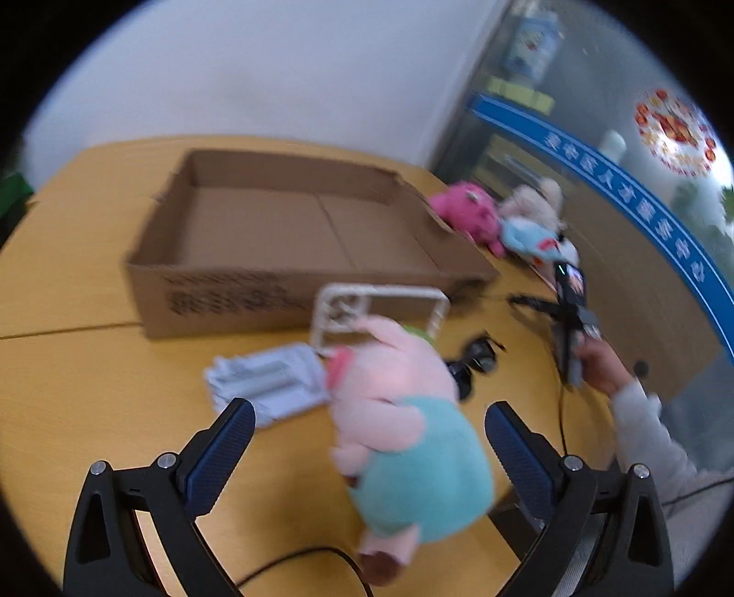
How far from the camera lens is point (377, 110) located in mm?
843

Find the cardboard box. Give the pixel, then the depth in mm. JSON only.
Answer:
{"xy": [294, 248], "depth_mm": 385}

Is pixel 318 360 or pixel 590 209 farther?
pixel 590 209

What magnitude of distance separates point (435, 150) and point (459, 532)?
1291 mm

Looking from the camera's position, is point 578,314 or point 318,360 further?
point 578,314

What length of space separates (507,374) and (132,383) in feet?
1.51

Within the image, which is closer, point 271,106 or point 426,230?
point 426,230

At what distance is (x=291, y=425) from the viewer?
0.23 meters

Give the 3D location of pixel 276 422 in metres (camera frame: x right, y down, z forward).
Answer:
(-0.080, 0.091, 0.224)

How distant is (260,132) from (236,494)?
38.78 inches

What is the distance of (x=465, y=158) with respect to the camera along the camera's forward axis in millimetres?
1000

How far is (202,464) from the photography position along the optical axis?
0.07 m

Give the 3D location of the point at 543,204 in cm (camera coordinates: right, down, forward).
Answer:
(52.6, -34.1, 67.9)

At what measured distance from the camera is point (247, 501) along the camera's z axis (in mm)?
169

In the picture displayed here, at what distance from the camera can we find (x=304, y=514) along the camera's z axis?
178 mm

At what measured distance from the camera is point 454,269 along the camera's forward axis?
1.482 ft

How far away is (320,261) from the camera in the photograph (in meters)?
0.39

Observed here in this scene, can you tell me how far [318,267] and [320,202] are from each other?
0.721 feet

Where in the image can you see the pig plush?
[404,427]
